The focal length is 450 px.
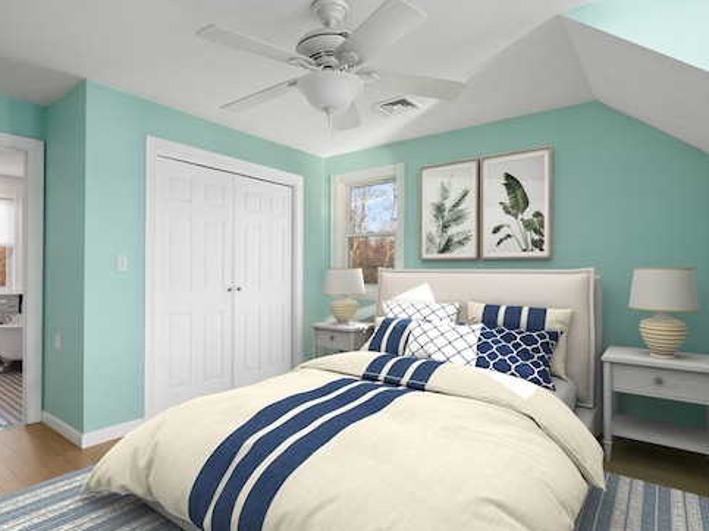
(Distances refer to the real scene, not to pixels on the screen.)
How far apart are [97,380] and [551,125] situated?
12.5ft

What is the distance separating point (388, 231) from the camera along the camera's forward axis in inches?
179

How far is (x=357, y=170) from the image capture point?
4676 mm

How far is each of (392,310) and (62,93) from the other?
2.90m

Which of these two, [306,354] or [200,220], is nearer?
[200,220]

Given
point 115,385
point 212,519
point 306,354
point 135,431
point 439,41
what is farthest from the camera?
point 306,354

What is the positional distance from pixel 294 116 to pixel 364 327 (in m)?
1.93

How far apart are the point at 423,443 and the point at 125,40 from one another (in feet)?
8.40

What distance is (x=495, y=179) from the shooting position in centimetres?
379

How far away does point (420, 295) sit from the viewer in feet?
12.4

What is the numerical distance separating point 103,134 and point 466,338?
2.78 metres

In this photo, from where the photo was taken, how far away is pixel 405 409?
197 centimetres

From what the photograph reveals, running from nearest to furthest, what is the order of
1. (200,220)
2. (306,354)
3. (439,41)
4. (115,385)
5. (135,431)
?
1. (135,431)
2. (439,41)
3. (115,385)
4. (200,220)
5. (306,354)

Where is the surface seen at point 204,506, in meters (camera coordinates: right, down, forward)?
(-0.55, 0.89, 1.58)

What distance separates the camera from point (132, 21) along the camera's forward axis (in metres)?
2.24

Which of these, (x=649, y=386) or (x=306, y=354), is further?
(x=306, y=354)

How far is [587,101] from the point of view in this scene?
11.2 feet

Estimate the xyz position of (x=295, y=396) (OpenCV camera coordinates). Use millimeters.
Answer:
(-284, 627, 2099)

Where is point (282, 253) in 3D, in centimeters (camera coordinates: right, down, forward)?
(-73, -12, 445)

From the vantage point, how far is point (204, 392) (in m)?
3.66

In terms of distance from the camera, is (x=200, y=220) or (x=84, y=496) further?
(x=200, y=220)

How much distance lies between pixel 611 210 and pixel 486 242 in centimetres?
90

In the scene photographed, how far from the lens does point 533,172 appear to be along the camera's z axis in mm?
3633
